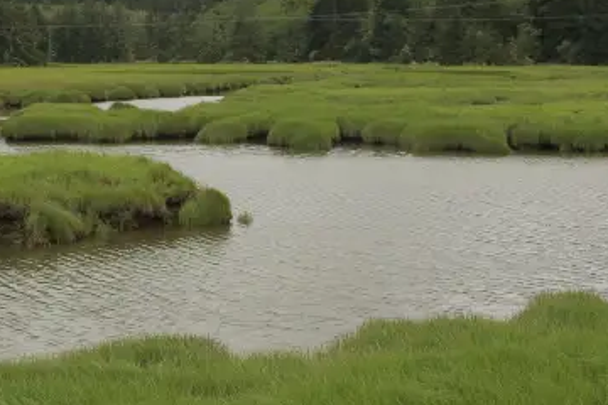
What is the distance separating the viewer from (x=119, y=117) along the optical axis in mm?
53354

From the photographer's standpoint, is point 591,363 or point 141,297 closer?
point 591,363

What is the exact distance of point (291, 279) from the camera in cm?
2173

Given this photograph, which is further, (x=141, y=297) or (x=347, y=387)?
(x=141, y=297)

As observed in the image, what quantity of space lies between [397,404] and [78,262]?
13.3 m

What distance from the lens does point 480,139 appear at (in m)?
47.6

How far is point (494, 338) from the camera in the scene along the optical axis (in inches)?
588

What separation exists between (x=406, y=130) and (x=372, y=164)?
27.3 feet

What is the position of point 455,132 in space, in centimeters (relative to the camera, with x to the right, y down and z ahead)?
(728, -347, 4855)

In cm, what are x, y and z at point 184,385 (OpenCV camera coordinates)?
(-150, 228, 1232)

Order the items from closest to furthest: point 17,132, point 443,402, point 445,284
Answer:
point 443,402 < point 445,284 < point 17,132

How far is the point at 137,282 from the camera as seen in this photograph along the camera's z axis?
69.2 feet

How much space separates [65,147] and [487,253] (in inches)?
1017

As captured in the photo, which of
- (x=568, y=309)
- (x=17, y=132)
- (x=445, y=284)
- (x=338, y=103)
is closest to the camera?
(x=568, y=309)

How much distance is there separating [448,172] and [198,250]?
57.5 feet

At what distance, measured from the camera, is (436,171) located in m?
40.2

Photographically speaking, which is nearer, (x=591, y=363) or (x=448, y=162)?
(x=591, y=363)

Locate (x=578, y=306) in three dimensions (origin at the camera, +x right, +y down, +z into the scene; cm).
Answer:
(470, 176, 1777)

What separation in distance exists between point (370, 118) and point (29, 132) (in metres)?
18.6

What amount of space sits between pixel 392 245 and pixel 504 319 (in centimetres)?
755

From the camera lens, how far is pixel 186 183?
1160 inches

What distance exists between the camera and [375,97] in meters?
68.2

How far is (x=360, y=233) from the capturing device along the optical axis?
1059 inches
